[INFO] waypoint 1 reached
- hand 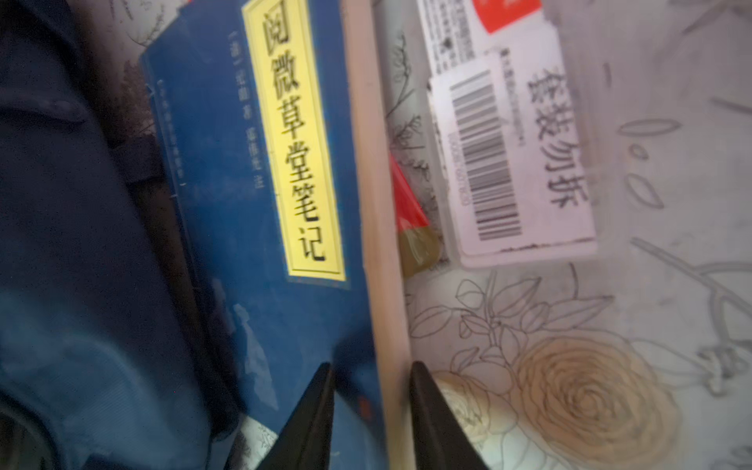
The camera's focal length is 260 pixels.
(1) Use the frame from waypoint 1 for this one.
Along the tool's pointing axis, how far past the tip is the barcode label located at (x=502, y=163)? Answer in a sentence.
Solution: Looking down the gripper's axis, the fingertips are behind the barcode label located at (x=502, y=163) by 0.3 inches.
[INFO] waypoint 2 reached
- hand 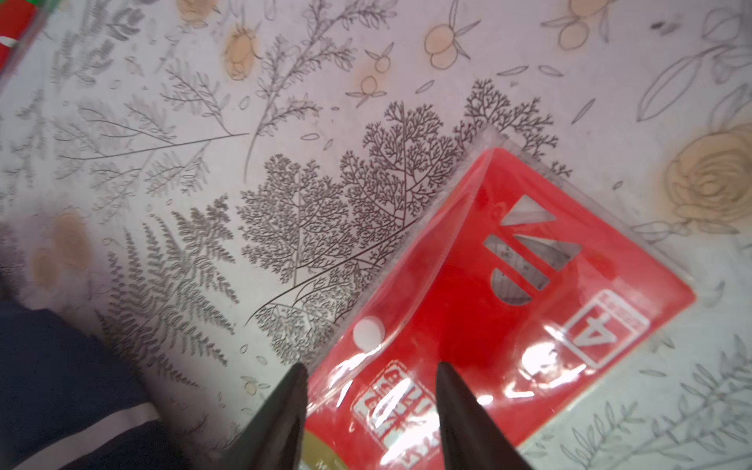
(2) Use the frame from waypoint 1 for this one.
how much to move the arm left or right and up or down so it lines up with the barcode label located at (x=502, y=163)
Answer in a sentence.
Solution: Lining the jaws up with the barcode label located at (x=502, y=163) requires a translation of 1.4 inches right and 2.8 inches up.
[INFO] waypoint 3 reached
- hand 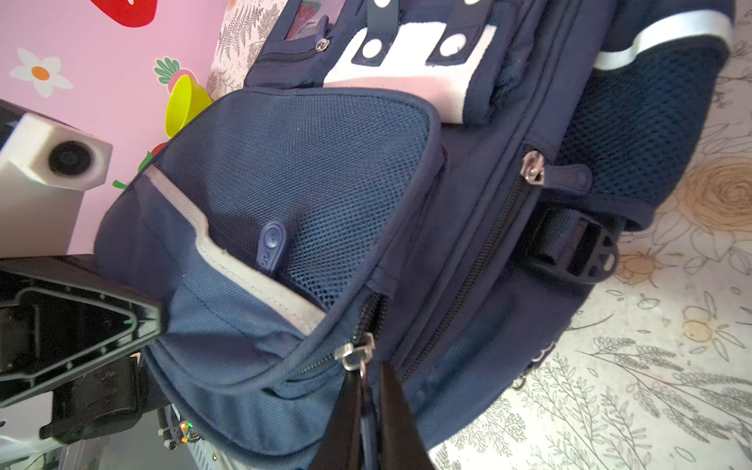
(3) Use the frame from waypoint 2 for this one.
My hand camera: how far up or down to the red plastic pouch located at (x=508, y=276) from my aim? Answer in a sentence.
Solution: In the wrist camera image, the vertical offset of the red plastic pouch located at (x=508, y=276) from the gripper's pointing line is 1.2 inches up.
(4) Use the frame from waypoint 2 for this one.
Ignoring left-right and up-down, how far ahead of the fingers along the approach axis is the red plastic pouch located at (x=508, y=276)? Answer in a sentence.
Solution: Along the tool axis, the red plastic pouch located at (x=508, y=276) sits beyond the tool tip by 0.6 inches.
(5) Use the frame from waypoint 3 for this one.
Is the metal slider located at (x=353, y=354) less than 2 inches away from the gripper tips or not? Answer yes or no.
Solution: Yes
